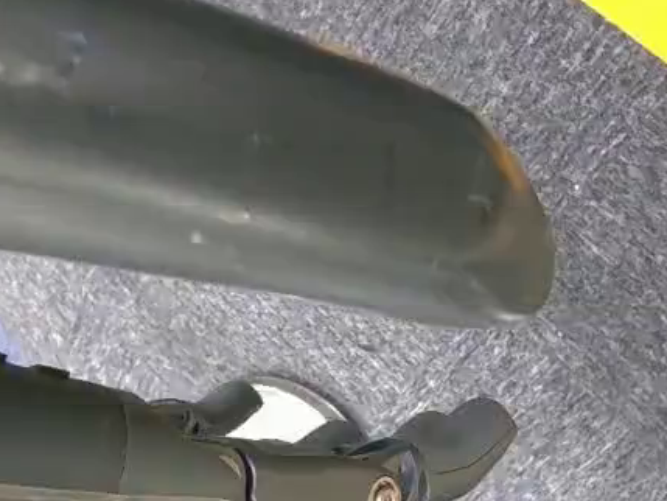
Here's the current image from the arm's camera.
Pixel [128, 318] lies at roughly 104.1 centimeters from the camera.
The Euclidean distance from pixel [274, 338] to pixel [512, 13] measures 49.7 centimeters.
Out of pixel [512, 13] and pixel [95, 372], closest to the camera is pixel [512, 13].
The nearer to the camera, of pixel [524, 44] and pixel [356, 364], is pixel [524, 44].
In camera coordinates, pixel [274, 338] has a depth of 90.5 centimeters.
